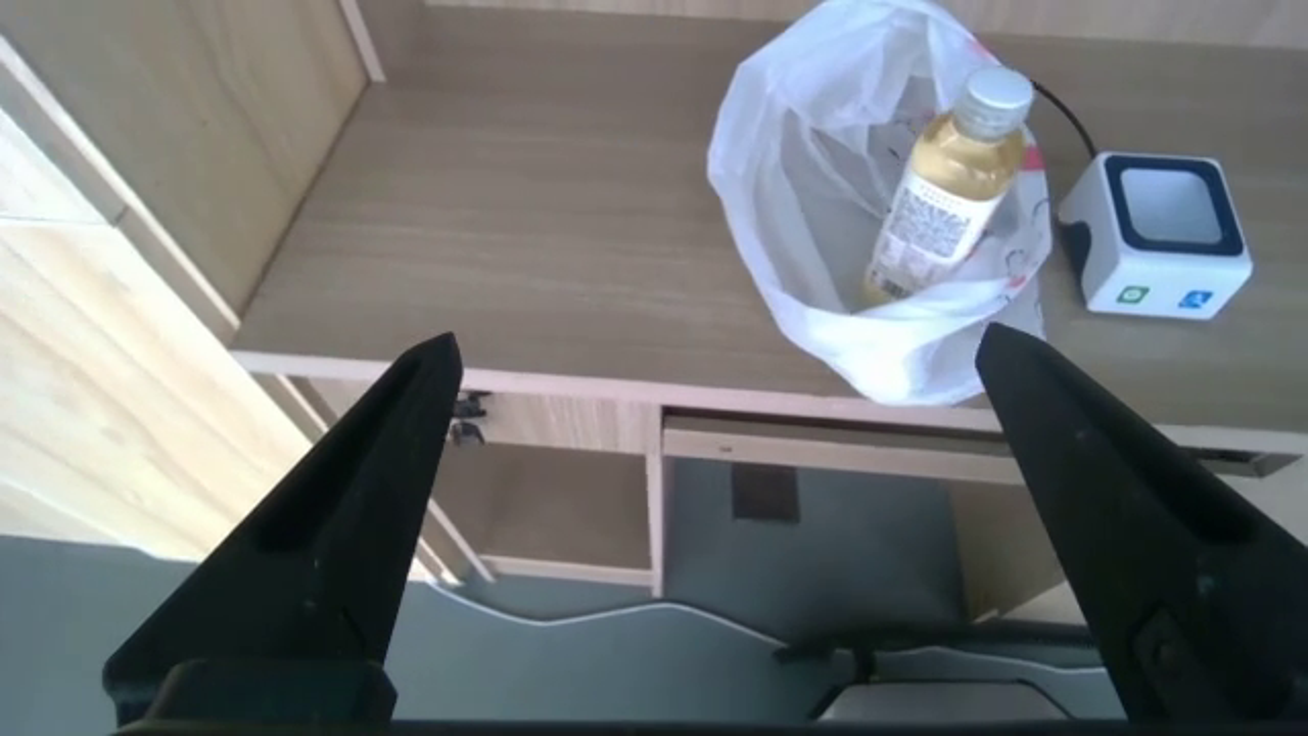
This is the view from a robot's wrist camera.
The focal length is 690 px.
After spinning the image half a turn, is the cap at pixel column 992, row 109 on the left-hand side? yes
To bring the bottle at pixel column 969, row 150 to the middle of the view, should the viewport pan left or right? right
